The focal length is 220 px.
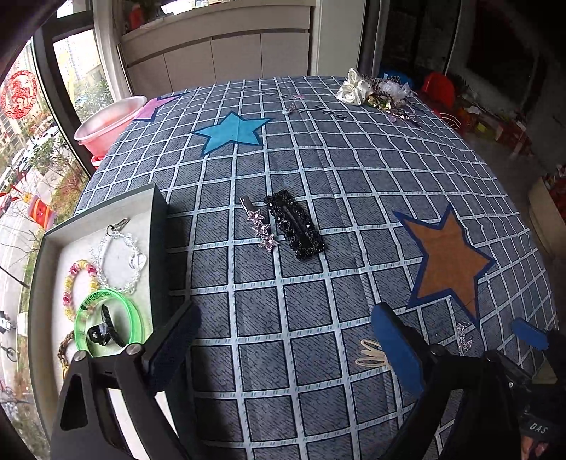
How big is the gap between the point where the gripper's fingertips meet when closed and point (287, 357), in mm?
50

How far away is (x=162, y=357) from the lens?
0.07 m

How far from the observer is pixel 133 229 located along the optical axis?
0.20 meters

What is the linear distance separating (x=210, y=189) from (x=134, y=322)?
157mm

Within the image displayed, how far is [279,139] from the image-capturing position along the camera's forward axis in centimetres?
27.6

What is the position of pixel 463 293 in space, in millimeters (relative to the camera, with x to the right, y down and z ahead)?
(181, 52, 163)

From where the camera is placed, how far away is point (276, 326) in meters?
0.16

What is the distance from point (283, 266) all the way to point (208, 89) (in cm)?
49.7

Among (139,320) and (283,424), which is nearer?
(283,424)

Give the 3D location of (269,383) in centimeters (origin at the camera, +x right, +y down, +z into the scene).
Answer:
(-1.1, 10.1, 13.3)

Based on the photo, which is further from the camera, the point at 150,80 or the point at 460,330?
the point at 150,80

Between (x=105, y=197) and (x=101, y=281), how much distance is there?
0.471ft

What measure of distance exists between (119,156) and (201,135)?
0.16 metres

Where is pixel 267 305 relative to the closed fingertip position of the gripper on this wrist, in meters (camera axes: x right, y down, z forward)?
(-0.014, 0.014, 0.033)

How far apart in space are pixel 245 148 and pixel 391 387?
0.30m

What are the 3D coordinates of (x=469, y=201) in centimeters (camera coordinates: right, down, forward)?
(26.8, -5.8, 23.0)

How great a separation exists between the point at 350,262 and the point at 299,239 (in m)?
0.05

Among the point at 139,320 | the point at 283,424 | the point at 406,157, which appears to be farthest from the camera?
the point at 406,157

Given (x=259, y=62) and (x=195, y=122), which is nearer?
(x=195, y=122)

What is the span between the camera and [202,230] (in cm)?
19.9

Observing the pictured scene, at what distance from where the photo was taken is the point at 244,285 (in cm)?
17.0

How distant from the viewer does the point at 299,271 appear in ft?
0.58

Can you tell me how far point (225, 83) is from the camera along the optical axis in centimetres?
43.1

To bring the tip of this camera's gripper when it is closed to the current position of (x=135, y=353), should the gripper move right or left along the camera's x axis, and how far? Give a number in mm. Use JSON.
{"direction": "left", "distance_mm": 57}

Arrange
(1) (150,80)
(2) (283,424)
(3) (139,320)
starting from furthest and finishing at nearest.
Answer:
(1) (150,80)
(3) (139,320)
(2) (283,424)

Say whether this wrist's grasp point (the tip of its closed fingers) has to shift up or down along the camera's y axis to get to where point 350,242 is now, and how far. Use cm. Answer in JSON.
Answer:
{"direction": "up", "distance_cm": 3.4}

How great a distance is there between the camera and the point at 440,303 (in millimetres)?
160
